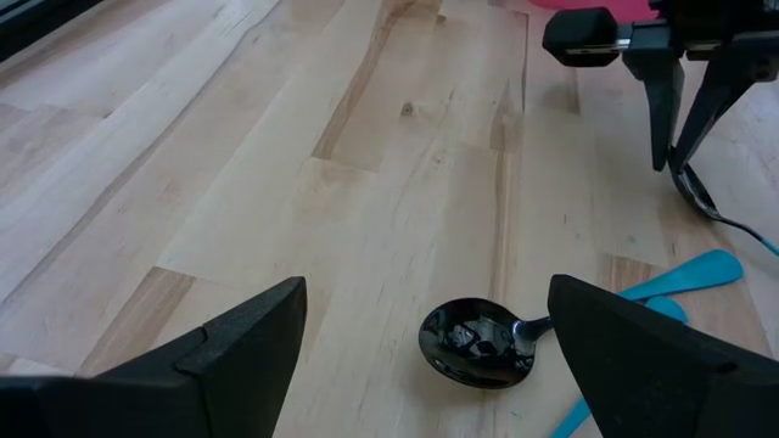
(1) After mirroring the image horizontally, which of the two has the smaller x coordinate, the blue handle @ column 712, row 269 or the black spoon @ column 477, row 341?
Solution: the blue handle
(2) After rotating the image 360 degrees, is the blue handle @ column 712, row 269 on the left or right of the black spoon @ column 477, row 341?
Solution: right
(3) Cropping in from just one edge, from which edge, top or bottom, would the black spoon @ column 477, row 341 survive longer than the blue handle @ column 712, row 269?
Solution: top
